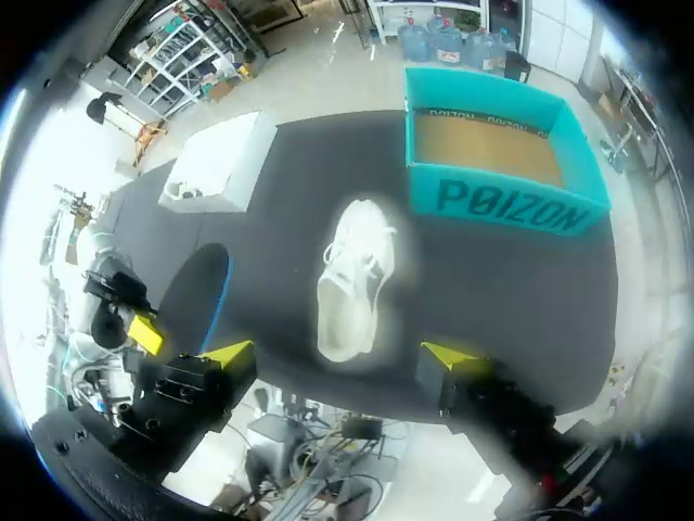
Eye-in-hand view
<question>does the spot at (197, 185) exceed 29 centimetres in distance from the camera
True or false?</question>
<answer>True.</answer>
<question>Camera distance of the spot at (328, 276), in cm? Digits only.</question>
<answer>30.2</answer>
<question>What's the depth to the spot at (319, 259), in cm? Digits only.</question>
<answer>46.7</answer>
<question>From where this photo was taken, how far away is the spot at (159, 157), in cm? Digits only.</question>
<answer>257.9</answer>
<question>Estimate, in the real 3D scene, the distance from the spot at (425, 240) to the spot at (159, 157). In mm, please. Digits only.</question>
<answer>4128</answer>
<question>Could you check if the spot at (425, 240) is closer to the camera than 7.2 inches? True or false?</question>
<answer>False.</answer>
